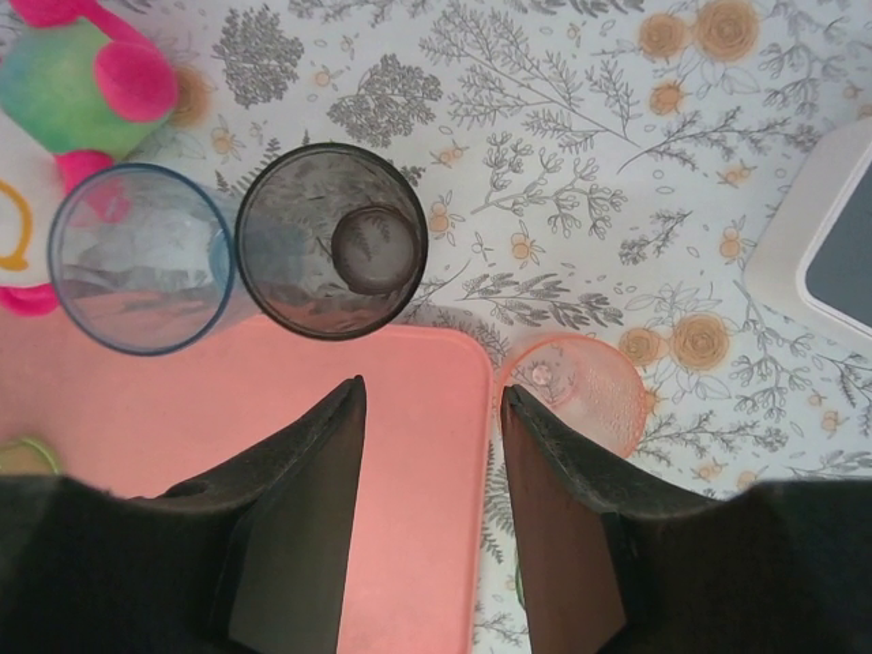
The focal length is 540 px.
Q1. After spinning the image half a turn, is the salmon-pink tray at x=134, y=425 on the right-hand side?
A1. yes

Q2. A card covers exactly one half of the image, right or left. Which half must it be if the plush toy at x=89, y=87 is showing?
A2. right

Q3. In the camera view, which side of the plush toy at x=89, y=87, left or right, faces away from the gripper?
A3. left

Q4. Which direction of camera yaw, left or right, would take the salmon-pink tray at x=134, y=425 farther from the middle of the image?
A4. right

